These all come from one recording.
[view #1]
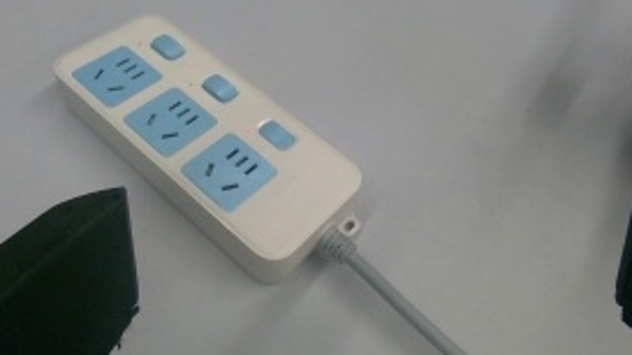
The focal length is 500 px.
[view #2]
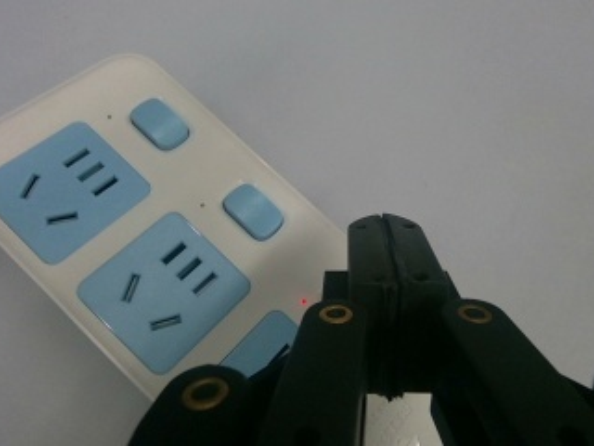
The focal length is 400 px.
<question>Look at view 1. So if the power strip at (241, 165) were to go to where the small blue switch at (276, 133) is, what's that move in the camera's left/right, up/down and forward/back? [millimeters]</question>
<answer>right: 15, up: 17 and forward: 15</answer>
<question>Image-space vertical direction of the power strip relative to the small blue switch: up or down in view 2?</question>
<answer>down</answer>
